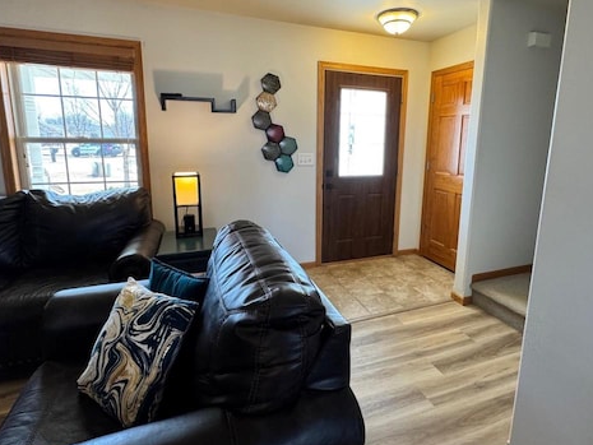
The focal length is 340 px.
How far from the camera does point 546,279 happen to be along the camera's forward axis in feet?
4.15

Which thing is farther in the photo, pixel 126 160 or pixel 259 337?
pixel 126 160

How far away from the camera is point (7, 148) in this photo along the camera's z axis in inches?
104

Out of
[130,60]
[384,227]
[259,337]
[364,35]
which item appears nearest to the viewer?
[259,337]

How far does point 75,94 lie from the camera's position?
2732 millimetres

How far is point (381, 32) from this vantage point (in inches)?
124

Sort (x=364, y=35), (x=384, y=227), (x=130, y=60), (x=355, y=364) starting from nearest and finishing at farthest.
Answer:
(x=355, y=364), (x=130, y=60), (x=364, y=35), (x=384, y=227)

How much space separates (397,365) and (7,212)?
8.93ft

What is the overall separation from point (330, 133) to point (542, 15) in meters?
2.01

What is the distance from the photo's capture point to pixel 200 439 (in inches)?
34.2

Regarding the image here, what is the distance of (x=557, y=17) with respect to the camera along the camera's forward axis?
2.45 m

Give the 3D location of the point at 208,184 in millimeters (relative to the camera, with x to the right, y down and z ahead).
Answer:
(-793, -364, 3133)

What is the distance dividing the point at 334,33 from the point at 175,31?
1455 millimetres

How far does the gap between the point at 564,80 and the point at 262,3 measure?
2253 millimetres

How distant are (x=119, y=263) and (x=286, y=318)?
1.55 meters

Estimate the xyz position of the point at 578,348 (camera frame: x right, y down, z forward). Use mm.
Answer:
(1008, 447, 1170)

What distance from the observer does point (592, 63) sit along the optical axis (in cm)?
101

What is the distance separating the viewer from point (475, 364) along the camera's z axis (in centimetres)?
215

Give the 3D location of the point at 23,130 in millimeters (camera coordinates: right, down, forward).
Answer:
(-2105, -728, 2730)

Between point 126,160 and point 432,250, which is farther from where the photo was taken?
point 432,250

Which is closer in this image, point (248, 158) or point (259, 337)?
point (259, 337)

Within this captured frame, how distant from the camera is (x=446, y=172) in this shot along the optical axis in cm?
335

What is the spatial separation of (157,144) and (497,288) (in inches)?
123
